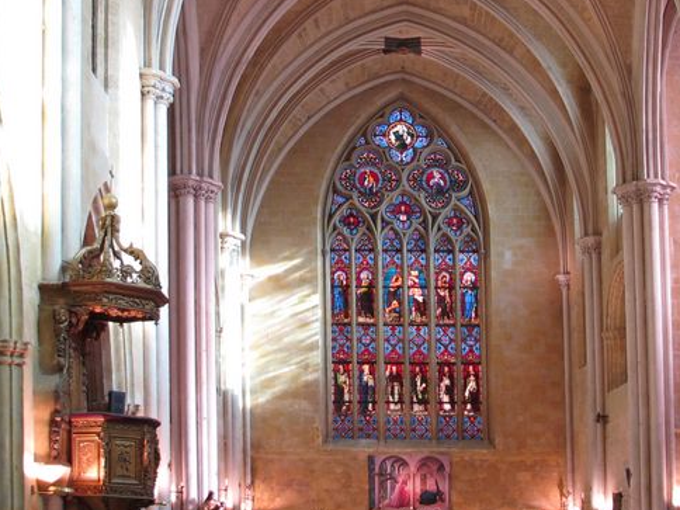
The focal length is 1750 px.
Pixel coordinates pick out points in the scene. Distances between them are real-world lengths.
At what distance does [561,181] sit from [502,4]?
6.87 m

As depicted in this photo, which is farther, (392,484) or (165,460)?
(392,484)

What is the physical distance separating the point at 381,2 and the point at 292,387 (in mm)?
9439

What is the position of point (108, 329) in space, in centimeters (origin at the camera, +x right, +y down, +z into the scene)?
(-251, 81, 1908)

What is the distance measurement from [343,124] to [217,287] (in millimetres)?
7616

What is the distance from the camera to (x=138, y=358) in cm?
2112

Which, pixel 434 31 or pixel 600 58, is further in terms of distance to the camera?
pixel 434 31

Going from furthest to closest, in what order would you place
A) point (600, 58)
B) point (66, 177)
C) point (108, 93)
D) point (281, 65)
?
point (281, 65) → point (600, 58) → point (108, 93) → point (66, 177)

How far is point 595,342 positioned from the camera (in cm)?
3455

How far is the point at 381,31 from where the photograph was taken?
36.3 metres

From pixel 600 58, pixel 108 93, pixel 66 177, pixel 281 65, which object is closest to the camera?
pixel 66 177

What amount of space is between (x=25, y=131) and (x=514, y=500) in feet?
82.1

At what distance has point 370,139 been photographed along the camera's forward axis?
41.5 m

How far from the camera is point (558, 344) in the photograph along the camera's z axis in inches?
1577

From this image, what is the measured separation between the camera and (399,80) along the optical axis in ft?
133

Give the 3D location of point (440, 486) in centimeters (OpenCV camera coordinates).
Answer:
(225, 519, 3911)

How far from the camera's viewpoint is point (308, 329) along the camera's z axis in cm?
4045

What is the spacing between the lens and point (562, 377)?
131ft

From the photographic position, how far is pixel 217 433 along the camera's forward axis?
32748 mm

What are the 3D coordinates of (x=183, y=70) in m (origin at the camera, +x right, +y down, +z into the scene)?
(-2.71, -3.19, 30.30)

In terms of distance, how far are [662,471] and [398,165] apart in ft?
49.5

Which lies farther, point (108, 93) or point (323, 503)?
point (323, 503)

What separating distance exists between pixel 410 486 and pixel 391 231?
20.3 ft
